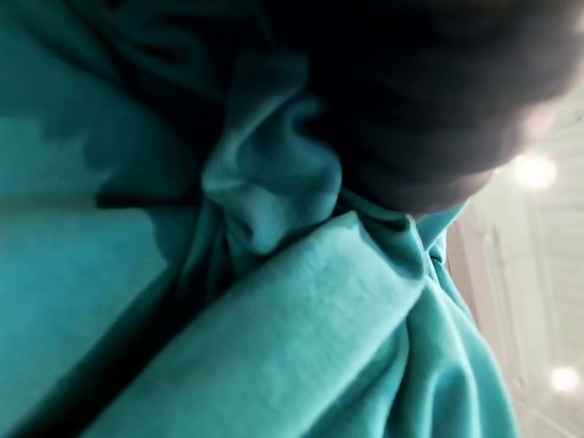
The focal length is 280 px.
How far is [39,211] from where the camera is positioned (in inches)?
3.71

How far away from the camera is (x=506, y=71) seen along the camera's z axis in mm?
81

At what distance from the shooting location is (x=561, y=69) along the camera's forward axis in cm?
8.2

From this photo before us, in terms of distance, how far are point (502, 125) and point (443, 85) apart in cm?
2.8

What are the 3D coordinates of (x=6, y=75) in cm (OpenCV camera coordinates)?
(-9.5, -5.2, 9.1)

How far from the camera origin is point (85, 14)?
99 millimetres

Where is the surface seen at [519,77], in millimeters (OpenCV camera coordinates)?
(64, -46, 82)

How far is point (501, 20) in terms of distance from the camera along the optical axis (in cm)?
7.2

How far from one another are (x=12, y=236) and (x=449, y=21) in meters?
0.139

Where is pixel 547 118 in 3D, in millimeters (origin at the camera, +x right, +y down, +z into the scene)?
(86, -40, 98)

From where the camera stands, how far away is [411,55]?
3.22 inches

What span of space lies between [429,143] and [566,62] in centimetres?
4.1

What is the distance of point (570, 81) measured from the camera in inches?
3.40

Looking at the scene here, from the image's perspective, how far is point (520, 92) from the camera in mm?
86

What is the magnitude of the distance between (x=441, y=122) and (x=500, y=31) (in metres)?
0.026

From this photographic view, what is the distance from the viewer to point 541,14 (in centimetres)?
7.0
